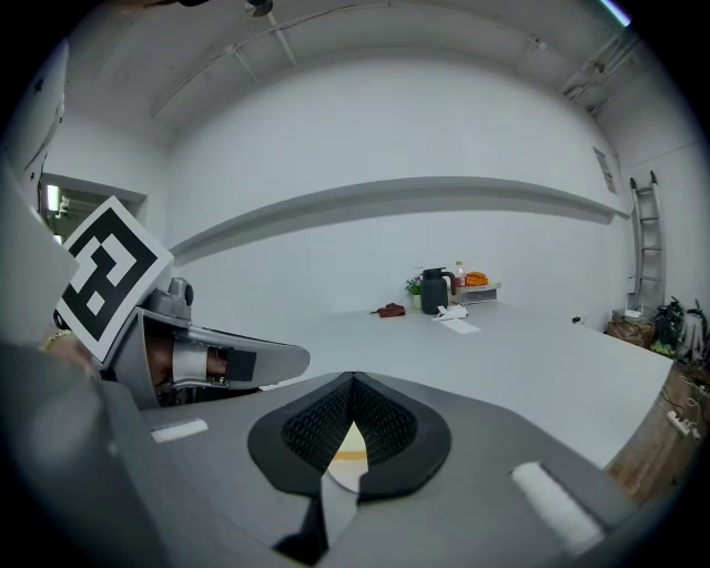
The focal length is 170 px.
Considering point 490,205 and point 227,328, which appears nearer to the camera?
point 490,205

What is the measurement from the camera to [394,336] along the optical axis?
0.565 m

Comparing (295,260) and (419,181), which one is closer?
(419,181)

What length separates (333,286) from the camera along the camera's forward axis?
1.028 meters

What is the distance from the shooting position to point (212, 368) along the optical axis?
0.073 meters

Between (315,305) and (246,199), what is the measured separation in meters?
0.850

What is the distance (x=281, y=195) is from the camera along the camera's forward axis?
89.0cm

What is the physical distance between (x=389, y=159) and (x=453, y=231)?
0.560 metres

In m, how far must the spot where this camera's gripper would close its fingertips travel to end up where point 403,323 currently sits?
0.633

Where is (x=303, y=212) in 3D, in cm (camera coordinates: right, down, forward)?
(-34.1, -47.0, 101.8)

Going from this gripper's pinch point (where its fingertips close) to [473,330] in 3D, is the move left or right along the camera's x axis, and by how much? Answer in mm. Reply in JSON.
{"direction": "right", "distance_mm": 407}

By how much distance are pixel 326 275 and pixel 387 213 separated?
0.533m

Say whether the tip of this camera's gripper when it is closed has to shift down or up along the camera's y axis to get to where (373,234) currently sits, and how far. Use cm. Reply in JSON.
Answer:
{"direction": "up", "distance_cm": 35.1}

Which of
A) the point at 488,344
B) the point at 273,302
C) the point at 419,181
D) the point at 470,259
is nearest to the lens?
the point at 488,344

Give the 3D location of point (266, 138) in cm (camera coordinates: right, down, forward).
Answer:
(-62.7, -103.5, 87.6)

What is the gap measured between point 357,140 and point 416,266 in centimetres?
83.4

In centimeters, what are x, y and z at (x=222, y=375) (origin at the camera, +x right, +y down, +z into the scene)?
(-7.8, 5.3, 7.5)

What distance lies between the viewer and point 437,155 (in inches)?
29.67

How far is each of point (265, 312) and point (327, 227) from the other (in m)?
0.731

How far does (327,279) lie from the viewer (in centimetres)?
102.9

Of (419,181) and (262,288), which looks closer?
(419,181)

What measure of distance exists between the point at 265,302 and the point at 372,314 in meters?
0.753

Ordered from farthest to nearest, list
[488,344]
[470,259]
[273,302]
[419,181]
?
[273,302] → [470,259] → [419,181] → [488,344]

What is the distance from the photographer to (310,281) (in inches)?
41.12

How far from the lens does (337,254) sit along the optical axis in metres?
1.011

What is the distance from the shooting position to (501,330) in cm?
43.8

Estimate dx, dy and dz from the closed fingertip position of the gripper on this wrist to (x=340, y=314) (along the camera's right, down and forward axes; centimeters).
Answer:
(-8.6, 12.8, 88.4)
